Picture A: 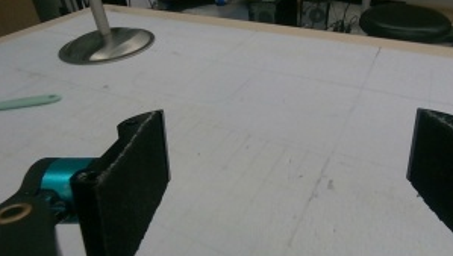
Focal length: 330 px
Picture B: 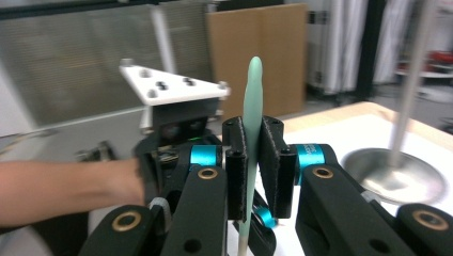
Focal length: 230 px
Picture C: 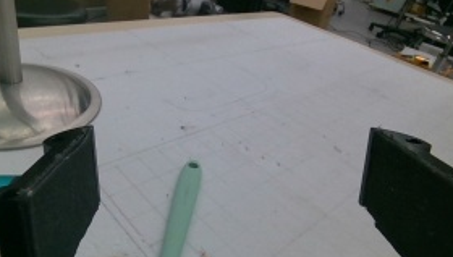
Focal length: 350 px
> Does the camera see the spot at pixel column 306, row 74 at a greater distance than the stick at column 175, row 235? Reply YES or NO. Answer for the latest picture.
YES
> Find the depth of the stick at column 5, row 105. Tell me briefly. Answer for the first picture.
40.8 centimeters from the camera.
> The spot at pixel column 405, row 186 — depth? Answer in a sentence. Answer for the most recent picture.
It's about 8.6 centimeters away.
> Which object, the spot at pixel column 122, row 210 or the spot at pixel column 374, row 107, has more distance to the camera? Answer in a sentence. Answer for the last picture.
The spot at pixel column 374, row 107 is further away.
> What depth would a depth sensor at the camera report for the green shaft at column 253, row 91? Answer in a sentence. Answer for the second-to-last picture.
That's 9.4 centimeters.
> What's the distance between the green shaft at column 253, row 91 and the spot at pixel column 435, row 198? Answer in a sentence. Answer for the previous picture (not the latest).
The distance is about 39.9 centimeters.
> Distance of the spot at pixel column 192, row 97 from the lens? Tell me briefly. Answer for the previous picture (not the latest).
Estimated at 16.6 centimeters.
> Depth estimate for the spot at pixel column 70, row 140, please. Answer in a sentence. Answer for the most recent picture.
It's roughly 8.6 centimeters from the lens.
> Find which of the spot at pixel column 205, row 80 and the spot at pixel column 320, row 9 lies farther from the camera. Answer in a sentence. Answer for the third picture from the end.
That would be the spot at pixel column 320, row 9.
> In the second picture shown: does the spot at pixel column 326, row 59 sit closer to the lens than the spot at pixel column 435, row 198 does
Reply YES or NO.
NO
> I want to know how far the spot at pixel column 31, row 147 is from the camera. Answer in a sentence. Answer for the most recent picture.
That's 25.0 centimeters.
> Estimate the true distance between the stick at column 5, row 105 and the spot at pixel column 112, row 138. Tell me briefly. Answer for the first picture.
Around 16.9 centimeters, point to point.
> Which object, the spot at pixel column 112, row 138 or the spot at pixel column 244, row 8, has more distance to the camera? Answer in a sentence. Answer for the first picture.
The spot at pixel column 244, row 8 is the more distant one.
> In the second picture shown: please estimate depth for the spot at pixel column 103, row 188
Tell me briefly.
Maybe 25.3 centimeters.
